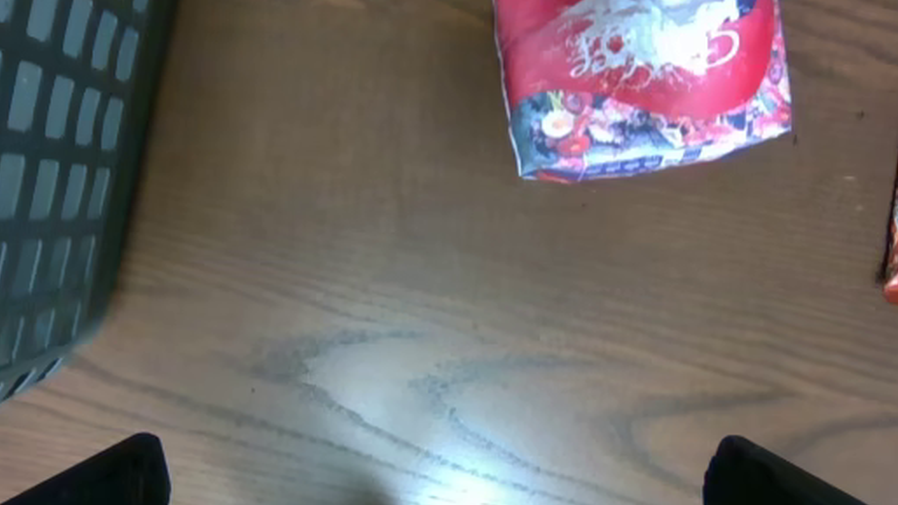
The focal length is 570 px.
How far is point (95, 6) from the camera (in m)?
0.251
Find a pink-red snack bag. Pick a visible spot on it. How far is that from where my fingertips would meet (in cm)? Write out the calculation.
Where the fingertips would meet: at (427, 468), depth ~ 9.5 cm
Pink-red snack bag: at (643, 46), depth ~ 26.2 cm
Ahead = object depth - fingertip depth = 26.2 - 9.5 = 16.7 cm
Right of the fingertips ~ 9.9 cm
Down from the fingertips ~ -13.7 cm
Distance = sqrt(ahead**2 + right**2 + down**2) = sqrt(16.7**2 + 9.9**2 + (-13.7)**2) = 23.8 cm
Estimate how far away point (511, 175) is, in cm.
33.2
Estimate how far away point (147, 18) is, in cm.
29.8
